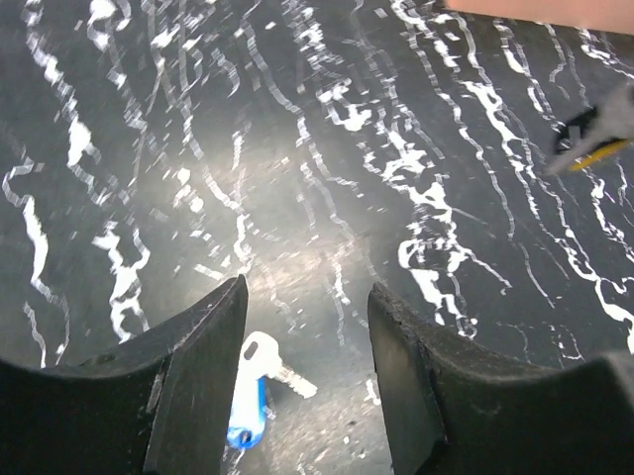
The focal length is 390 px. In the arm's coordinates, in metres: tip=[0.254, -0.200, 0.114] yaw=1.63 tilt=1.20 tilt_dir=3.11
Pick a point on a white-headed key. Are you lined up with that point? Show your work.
White-headed key: at (267, 358)
Spot straight below the gripper: (269, 319)
Offset right in the image ≈ 0.000 m
Offset up in the image ≈ -0.024 m
Image right, in the arm's axes = (cos(yaw), sin(yaw)) = (cos(1.63), sin(1.63)) = (-0.059, 0.998)
Image up, in the arm's axes = (-sin(yaw), cos(yaw)) = (-0.998, -0.059)
Move = offset right * image right + offset up * image up = 0.000 * (-0.059, 0.998) + (-0.024) * (-0.998, -0.059) = (0.024, 0.001) m
New position = tip + move = (0.254, -0.200) + (0.024, 0.001) = (0.278, -0.199) m
Length of the move = sqrt(0.024^2 + 0.001^2) = 0.024 m
Lined up (within 0.02 m)? 0.024 >= 0.02, so no
